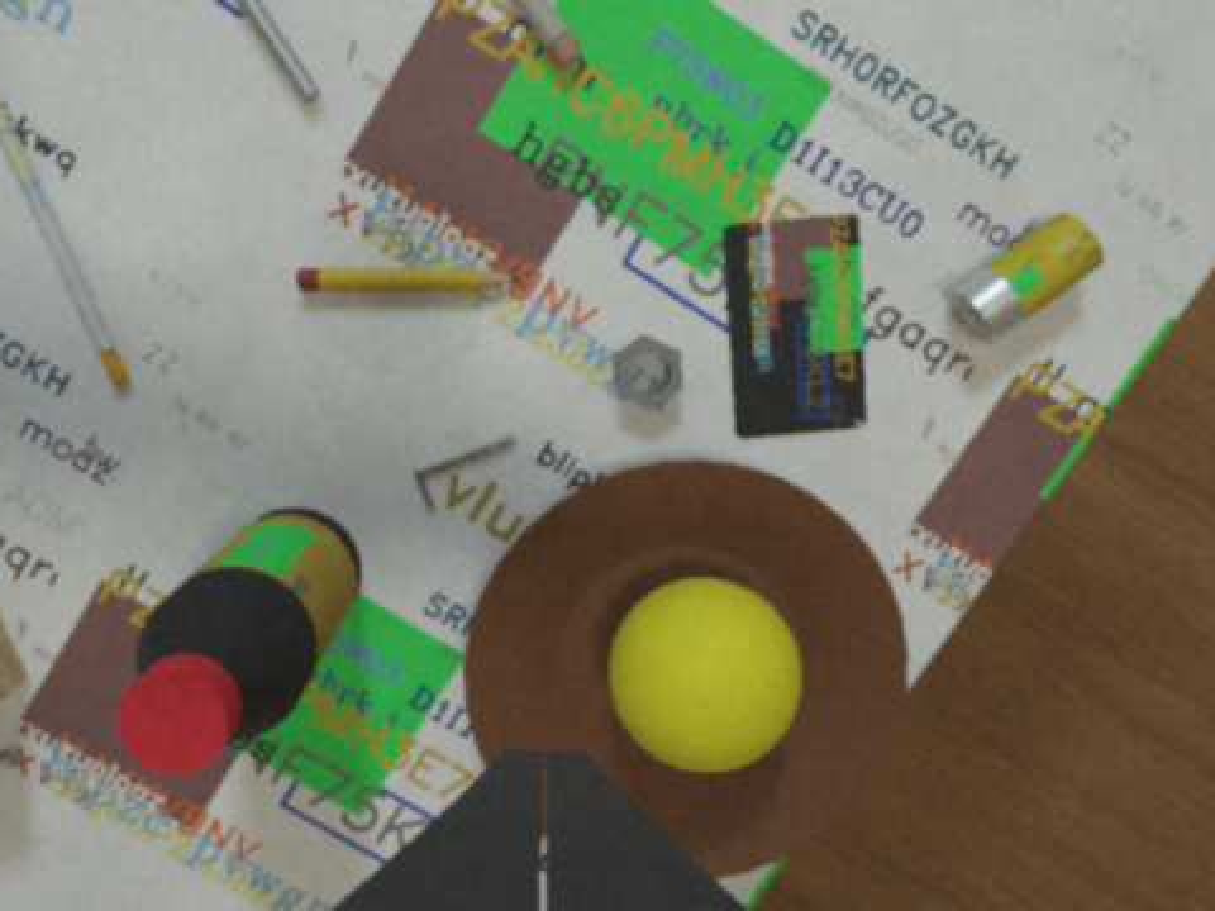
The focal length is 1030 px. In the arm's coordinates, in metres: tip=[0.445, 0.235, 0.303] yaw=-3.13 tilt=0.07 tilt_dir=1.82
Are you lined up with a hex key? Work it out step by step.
Hex key: at (454, 461)
Going straight down, the gripper lands at: (538, 471)
Gap right in the image ≈ -0.035 m
Gap up in the image ≈ 0.004 m
Image right, in the arm's axes = (cos(yaw), sin(yaw)) = (cos(-3.13), sin(-3.13)) = (-1.000, -0.012)
Image up, in the arm's axes = (-sin(yaw), cos(yaw)) = (0.012, -1.000)
Move = gap right * image right + gap up * image up = -0.035 * (-1.000, -0.012) + 0.004 * (0.012, -1.000) = (0.035, -0.004) m
New position = tip + move = (0.445, 0.235) + (0.035, -0.004) = (0.480, 0.231) m
Distance to move = sqrt(0.035^2 + (-0.004)^2) = 0.035 m
Lined up (within 0.02 m)? 0.035 >= 0.02, so no
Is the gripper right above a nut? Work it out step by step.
Nut: at (664, 388)
Going straight down, the gripper lands at: (538, 471)
Gap right in the image ≈ 0.048 m
Gap up in the image ≈ 0.036 m
Image right, in the arm's axes = (cos(yaw), sin(yaw)) = (cos(-3.13), sin(-3.13)) = (-1.000, -0.012)
Image up, in the arm's axes = (-sin(yaw), cos(yaw)) = (0.012, -1.000)
Move = gap right * image right + gap up * image up = 0.048 * (-1.000, -0.012) + 0.036 * (0.012, -1.000) = (-0.048, -0.037) m
New position = tip + move = (0.445, 0.235) + (-0.048, -0.037) = (0.397, 0.198) m
Distance to move = sqrt((-0.048)^2 + (-0.037)^2) = 0.061 m
Lined up (within 0.02 m)? 0.061 >= 0.02, so no
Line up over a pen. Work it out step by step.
Pen: at (398, 279)
Going straight down, the gripper lands at: (538, 471)
Gap right in the image ≈ -0.056 m
Gap up in the image ≈ 0.077 m
Image right, in the arm's axes = (cos(yaw), sin(yaw)) = (cos(-3.13), sin(-3.13)) = (-1.000, -0.012)
Image up, in the arm's axes = (-sin(yaw), cos(yaw)) = (0.012, -1.000)
Move = gap right * image right + gap up * image up = -0.056 * (-1.000, -0.012) + 0.077 * (0.012, -1.000) = (0.057, -0.076) m
New position = tip + move = (0.445, 0.235) + (0.057, -0.076) = (0.502, 0.159) m
Distance to move = sqrt(0.057^2 + (-0.076)^2) = 0.095 m
Lined up to begin with (within 0.02 m)? 0.095 >= 0.02, so no
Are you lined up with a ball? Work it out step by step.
Ball: at (704, 674)
Going straight down, the gripper lands at: (538, 471)
Gap right in the image ≈ 0.058 m
Gap up in the image ≈ -0.057 m
Image right, in the arm's axes = (cos(yaw), sin(yaw)) = (cos(-3.13), sin(-3.13)) = (-1.000, -0.012)
Image up, in the arm's axes = (-sin(yaw), cos(yaw)) = (0.012, -1.000)
Move = gap right * image right + gap up * image up = 0.058 * (-1.000, -0.012) + (-0.057) * (0.012, -1.000) = (-0.059, 0.056) m
New position = tip + move = (0.445, 0.235) + (-0.059, 0.056) = (0.386, 0.291) m
Distance to move = sqrt((-0.059)^2 + 0.056^2) = 0.081 m
Lined up (within 0.02 m)? 0.081 >= 0.02, so no
